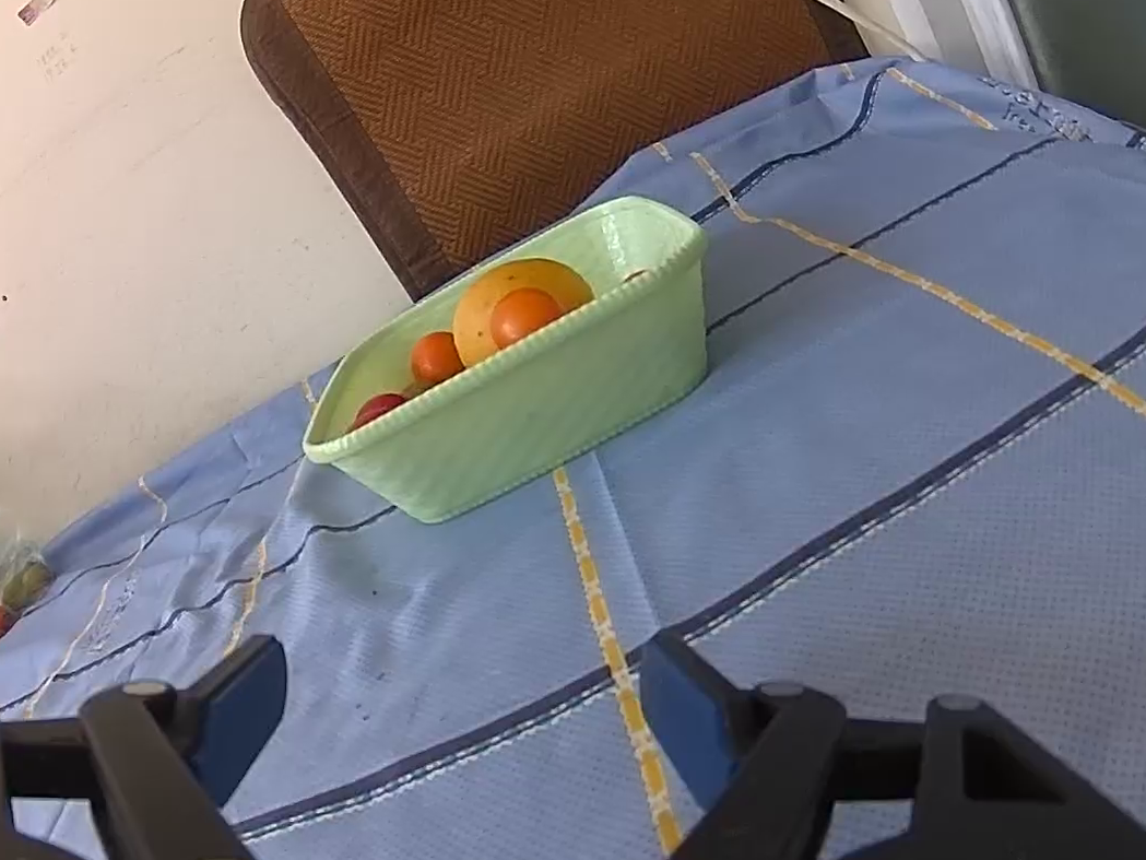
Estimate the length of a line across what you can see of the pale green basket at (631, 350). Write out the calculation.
Physical span ≈ 15.0 cm
Edge pixels: (335, 466), (701, 265)
Apparent span = √((701 − 335)² + (466 − 265)²) = 418 px
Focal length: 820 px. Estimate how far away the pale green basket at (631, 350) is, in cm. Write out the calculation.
Distance from the camera = focal length × physical span / apparent span = 820 × 15.0 / 418 = 29.4 cm
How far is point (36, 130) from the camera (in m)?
0.520
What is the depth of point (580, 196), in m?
0.534
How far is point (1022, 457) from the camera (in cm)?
17.2
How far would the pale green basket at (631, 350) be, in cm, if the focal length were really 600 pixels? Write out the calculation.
Distance from the camera = focal length × physical span / apparent span = 600 × 15.0 / 418 = 21.5 cm
